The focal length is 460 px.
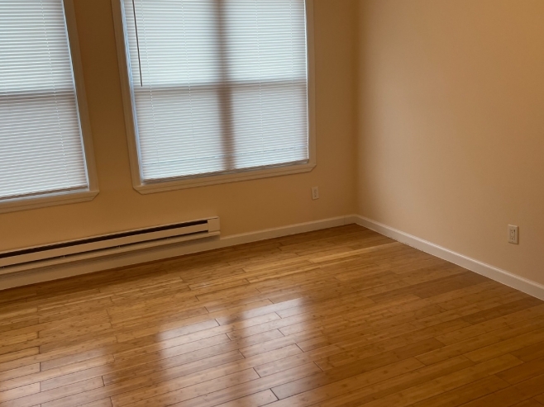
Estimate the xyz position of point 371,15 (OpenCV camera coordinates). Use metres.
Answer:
(0.87, -1.65, 4.07)

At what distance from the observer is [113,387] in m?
2.25

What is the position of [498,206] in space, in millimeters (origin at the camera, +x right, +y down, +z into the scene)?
(1511, 21, 3158)

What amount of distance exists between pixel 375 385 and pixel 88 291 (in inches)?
85.2

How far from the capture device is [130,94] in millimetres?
3569

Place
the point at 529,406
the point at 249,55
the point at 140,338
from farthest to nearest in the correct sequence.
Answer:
the point at 249,55 → the point at 140,338 → the point at 529,406

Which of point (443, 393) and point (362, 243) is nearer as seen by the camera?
point (443, 393)

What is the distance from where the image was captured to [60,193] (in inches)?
138

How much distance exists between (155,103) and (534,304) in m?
3.00

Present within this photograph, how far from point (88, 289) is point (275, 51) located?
97.8 inches

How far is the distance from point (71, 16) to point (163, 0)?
0.70 metres

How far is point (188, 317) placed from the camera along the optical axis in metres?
2.92

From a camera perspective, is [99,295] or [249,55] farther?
[249,55]

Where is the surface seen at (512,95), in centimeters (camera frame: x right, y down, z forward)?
(149, -67, 293)

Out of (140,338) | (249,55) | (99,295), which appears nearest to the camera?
(140,338)

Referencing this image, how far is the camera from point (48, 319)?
2962mm

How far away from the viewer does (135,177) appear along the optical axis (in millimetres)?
3698

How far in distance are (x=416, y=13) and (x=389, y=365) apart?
2.62m

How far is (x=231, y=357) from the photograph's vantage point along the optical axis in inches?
96.7

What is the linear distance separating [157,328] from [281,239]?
5.75 ft

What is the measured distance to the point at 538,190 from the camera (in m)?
2.88

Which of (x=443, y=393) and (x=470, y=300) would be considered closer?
(x=443, y=393)

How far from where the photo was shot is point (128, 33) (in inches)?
138
